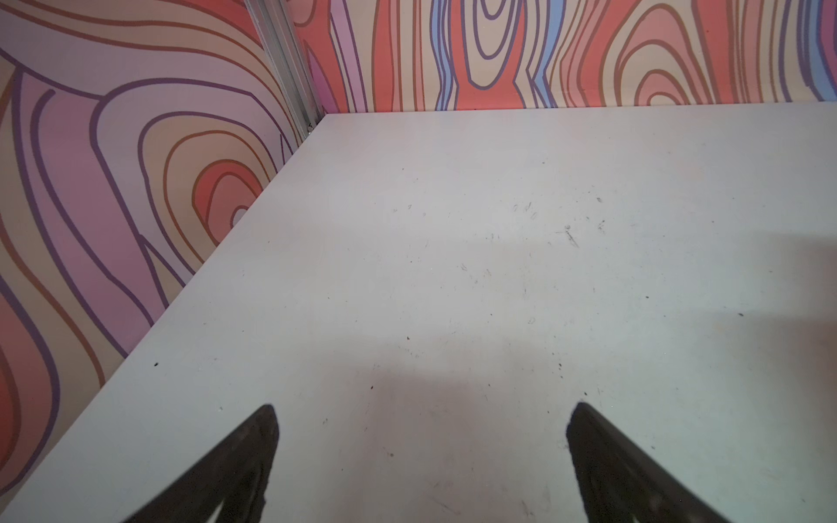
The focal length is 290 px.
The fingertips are seven centimetres off the table.
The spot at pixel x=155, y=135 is seven centimetres above the table.
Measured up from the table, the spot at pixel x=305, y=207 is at zero centimetres.
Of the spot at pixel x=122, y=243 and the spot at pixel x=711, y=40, the spot at pixel x=122, y=243 is lower.
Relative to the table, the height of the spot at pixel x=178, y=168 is four centimetres.
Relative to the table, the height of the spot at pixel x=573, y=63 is three centimetres.
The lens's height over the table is eighteen centimetres.
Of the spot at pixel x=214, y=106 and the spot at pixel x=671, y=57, the spot at pixel x=214, y=106 is higher.
